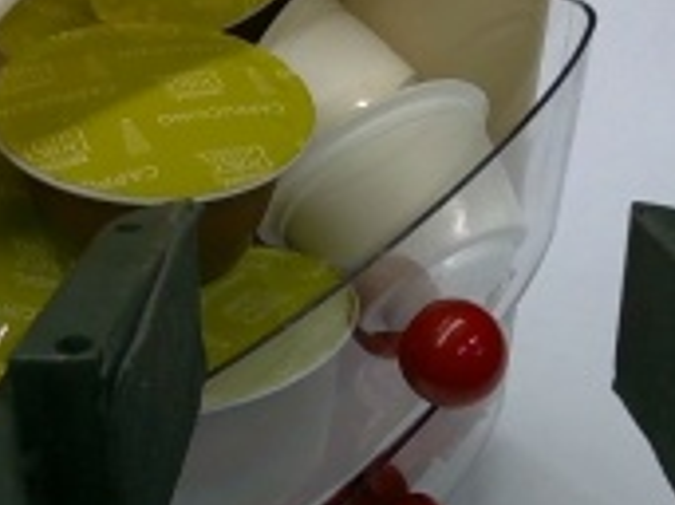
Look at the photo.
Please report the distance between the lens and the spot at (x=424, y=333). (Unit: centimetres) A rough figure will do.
approx. 13 cm
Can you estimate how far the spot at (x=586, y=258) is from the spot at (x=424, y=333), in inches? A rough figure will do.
approx. 8 in
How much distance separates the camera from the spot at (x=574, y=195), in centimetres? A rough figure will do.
approx. 35 cm
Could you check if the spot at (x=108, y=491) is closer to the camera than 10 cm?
yes
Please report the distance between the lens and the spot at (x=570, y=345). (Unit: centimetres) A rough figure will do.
approx. 30 cm
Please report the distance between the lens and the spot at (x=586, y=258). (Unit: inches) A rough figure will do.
approx. 13 in
